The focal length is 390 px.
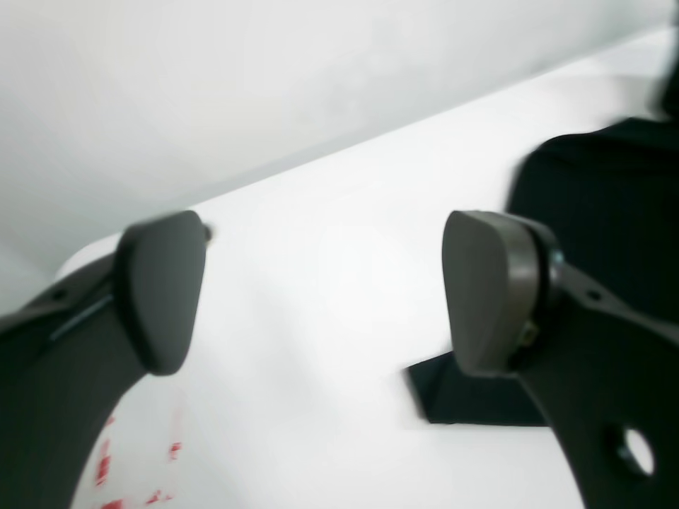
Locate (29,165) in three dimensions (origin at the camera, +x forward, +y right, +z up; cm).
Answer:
(58.0, -47.6, 13.7)

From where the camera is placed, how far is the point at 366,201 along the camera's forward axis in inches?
17.99

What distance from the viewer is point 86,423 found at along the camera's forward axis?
0.070 meters

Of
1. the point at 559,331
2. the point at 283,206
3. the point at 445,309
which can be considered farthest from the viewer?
the point at 283,206

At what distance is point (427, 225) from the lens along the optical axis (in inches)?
15.99

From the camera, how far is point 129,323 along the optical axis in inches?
3.07

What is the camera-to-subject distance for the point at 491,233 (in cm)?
8.1

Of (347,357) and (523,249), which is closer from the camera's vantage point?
(523,249)

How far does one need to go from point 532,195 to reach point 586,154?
7.3cm

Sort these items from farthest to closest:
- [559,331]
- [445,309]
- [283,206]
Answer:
[283,206] > [445,309] > [559,331]

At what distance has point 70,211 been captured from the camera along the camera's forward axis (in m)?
0.649

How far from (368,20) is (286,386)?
0.468 m

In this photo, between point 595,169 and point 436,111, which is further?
point 436,111

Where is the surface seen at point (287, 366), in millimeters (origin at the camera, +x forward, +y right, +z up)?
(357, -49, -105)

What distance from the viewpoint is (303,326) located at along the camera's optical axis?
1.242 ft

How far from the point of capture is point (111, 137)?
57.1cm

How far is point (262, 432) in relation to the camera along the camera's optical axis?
1.069 feet

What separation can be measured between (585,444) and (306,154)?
0.616 metres

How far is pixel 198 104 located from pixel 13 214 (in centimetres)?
38.5

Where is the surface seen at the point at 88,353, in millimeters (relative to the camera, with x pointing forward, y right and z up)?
(70, -46, -18)

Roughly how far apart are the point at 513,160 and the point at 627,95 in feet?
0.478

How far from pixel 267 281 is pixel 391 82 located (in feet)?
1.182

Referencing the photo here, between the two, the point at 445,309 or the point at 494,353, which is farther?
the point at 445,309
